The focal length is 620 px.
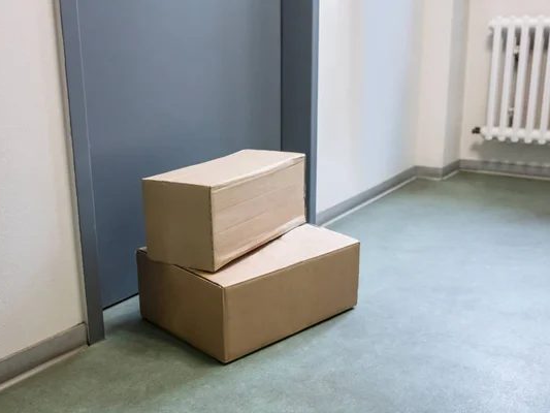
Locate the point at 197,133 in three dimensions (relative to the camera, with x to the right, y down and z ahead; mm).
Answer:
(-255, -240, 2048)

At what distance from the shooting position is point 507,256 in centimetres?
227

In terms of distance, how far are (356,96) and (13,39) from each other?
169 cm

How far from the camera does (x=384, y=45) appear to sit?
293 cm

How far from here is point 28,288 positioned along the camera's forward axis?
1473 millimetres

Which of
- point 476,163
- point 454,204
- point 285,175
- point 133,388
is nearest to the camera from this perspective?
point 133,388

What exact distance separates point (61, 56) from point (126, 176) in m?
0.46

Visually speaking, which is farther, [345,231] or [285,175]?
[345,231]

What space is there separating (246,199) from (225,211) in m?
0.08

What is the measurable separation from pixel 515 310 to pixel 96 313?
3.95 ft

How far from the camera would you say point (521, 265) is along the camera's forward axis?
2178 mm

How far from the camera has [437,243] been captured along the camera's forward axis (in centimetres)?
242

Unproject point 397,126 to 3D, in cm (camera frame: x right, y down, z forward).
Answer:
(63, -41, 319)

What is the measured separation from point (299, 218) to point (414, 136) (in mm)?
1746

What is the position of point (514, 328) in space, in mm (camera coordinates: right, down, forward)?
(668, 341, 1723)

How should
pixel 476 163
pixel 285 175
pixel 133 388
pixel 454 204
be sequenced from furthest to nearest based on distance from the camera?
1. pixel 476 163
2. pixel 454 204
3. pixel 285 175
4. pixel 133 388

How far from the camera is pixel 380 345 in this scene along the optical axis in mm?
1638

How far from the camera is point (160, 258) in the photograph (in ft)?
5.42

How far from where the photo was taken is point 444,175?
3426 millimetres

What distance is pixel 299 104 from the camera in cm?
236

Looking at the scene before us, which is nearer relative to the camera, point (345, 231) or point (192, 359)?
point (192, 359)

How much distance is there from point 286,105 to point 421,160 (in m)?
1.31

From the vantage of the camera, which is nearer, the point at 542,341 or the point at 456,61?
the point at 542,341
